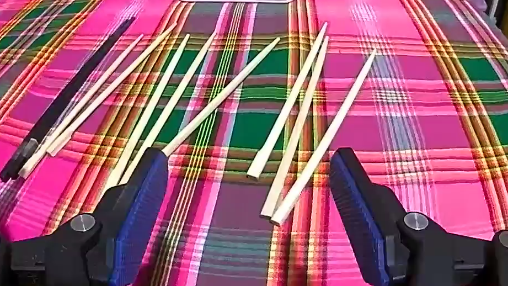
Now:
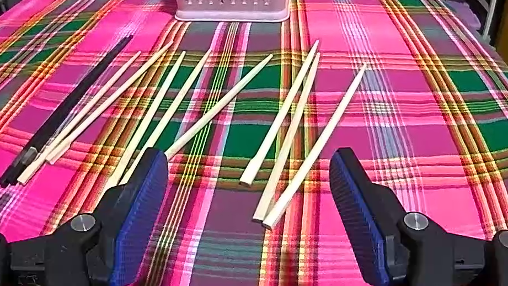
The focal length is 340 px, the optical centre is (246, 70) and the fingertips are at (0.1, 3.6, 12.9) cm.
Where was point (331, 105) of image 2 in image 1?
[341, 93]
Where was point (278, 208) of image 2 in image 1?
[287, 203]
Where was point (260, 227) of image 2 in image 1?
[268, 224]
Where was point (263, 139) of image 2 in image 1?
[271, 129]
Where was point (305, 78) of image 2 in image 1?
[314, 64]
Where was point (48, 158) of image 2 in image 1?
[49, 149]
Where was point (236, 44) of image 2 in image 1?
[242, 26]
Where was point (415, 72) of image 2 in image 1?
[426, 59]
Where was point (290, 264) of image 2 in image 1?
[298, 262]
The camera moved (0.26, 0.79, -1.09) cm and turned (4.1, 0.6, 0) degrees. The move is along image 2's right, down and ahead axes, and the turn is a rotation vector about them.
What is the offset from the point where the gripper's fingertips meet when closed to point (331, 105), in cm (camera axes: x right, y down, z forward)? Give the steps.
Match in image 1: (341, 93)
Lens distortion: too large to triangulate
Depth ≈ 27.5 cm
Right of the camera ≈ 7.1 cm
Down from the camera ≈ 3.0 cm
From the fingertips = (right, down, depth) - fingertips = (7.1, 3.0, 27.5) - (0.1, 3.6, 12.9) = (7.0, -0.6, 14.6) cm
Between the fingers? no
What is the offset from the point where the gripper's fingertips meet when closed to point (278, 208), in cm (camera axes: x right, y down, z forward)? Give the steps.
Match in image 1: (287, 203)
Lens distortion: small
With the camera's turn undone = (287, 203) rotated by (-4.1, -0.6, 0) degrees = (285, 232)
Shift in y = 232 - 208 = 24 px
Pixels from centre = 232 - 70 = 162 px
Depth = (focal length · move down - pixels from centre · move ahead) / shift = (340 · 0.79 - 162 · (-1.09)) / 24 = (268.6 - (-176.58)) / 24 = 445.18 / 24 = 18.5 cm
Right of the camera ≈ 1.9 cm
Down from the camera ≈ 8.1 cm
From the fingertips = (right, down, depth) - fingertips = (1.9, 8.1, 18.5) - (0.1, 3.6, 12.9) = (1.8, 4.5, 5.6) cm
Between the fingers? no
